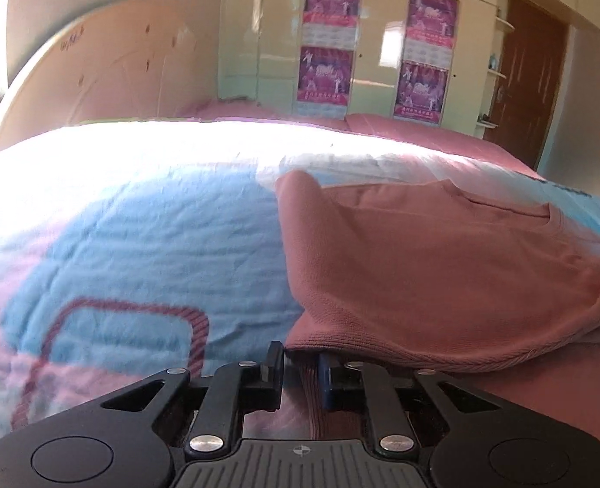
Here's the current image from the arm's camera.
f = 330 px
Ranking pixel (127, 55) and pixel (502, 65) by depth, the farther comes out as pixel (502, 65).
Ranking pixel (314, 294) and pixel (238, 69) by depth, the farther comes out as pixel (238, 69).
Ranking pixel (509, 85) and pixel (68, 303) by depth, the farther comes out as pixel (509, 85).
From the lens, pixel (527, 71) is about 7.1 feet away.
